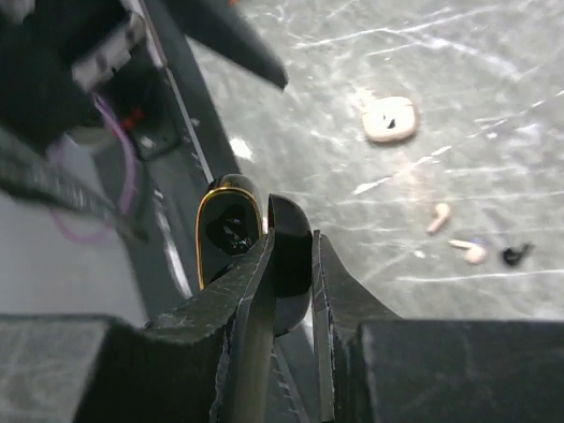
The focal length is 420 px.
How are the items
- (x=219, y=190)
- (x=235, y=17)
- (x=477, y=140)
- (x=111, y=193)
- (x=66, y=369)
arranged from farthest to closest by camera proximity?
(x=111, y=193) > (x=477, y=140) > (x=235, y=17) > (x=219, y=190) > (x=66, y=369)

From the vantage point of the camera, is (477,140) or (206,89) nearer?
(477,140)

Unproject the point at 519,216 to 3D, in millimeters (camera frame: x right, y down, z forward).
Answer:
(228, 5, 391)

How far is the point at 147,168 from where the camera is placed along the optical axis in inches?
20.29

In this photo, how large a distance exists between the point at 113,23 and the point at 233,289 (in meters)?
0.18

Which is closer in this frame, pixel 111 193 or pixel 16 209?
pixel 111 193

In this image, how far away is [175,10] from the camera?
0.639ft

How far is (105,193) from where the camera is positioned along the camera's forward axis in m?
0.52

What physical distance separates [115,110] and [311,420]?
42.8 cm

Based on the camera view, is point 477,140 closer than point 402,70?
Yes

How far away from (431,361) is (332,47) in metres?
0.50

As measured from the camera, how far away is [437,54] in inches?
17.62

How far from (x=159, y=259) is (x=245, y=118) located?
0.617 ft

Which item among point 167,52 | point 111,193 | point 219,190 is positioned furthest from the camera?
point 167,52

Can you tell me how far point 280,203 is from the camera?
0.476 ft

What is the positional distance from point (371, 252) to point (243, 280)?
13.28 inches

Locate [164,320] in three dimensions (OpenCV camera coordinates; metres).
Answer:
(-0.021, 0.019, 0.078)

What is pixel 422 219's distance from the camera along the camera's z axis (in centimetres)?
41.6

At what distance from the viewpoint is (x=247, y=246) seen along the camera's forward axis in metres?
0.15

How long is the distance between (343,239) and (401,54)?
219mm

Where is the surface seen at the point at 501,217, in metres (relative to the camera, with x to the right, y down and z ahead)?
(0.212, 0.006, 0.395)

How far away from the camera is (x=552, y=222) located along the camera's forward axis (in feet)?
1.25

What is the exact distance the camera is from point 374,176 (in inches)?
17.26
